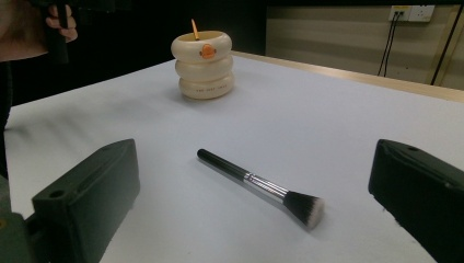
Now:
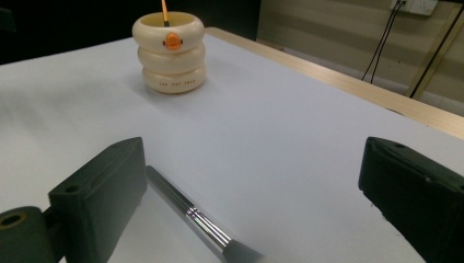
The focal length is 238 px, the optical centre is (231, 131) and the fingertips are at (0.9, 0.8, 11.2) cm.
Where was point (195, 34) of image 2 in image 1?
[224, 45]
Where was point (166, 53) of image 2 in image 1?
[202, 62]
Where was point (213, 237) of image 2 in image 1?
[272, 191]
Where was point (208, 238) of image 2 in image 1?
[267, 193]
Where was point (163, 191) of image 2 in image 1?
[218, 165]
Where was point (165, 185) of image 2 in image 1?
[220, 161]
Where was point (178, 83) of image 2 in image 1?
[213, 88]
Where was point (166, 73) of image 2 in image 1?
[202, 81]
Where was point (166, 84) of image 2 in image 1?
[202, 90]
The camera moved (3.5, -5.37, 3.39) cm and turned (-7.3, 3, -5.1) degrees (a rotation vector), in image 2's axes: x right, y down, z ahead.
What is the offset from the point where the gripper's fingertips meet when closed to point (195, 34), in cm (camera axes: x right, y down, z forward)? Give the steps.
Same point in image 1: (224, 45)
Lens distortion: small
With the camera's turn undone = (224, 45) rotated by (7.3, -3, 5.1) degrees = (220, 8)
Shift in y = 8 - 34 = -26 px
Pixels from centre = 8 - 131 = -123 px
Depth = (focal length * move down - pixels from centre * move ahead) / shift = (238 * (-5.37) - (-123) * 3.39) / (-26) = (-1278.06 - (-416.97)) / (-26) = -861.09 / (-26) = 33.1 cm
Right of the camera = (x - centre x) * depth / focal length = (195 - 231) * 33.1 / 238 = -5.0 cm
Down from the camera = (y - centre y) * depth / focal length = (34 - 131) * 33.1 / 238 = -13.5 cm
Offset = (right, down, depth) - fingertips = (-5.0, -13.5, 33.1) - (0.9, 0.8, 11.2) = (-5.9, -14.3, 21.9) cm
Between the fingers? no
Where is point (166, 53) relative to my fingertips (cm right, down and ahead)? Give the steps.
Same point in image 1: (202, 62)
Lens distortion: small
With the camera's turn undone = (202, 62) rotated by (7.3, -3, 5.1) degrees = (196, 24)
Shift in x = 196 - 166 = 30 px
Pixels from centre = 196 - 231 = -35 px
Depth = (focal length * move right - pixels from centre * move ahead) / shift = (238 * 3.5 - (-35) * 3.39) / 30 = (833 - (-118.65)) / 30 = 951.65 / 30 = 31.7 cm
Right of the camera = (x - centre x) * depth / focal length = (166 - 231) * 31.7 / 238 = -8.7 cm
Down from the camera = (y - centre y) * depth / focal length = (53 - 131) * 31.7 / 238 = -10.4 cm
Offset = (right, down, depth) - fingertips = (-8.7, -10.4, 31.7) - (0.9, 0.8, 11.2) = (-9.6, -11.2, 20.5) cm
Between the fingers? no
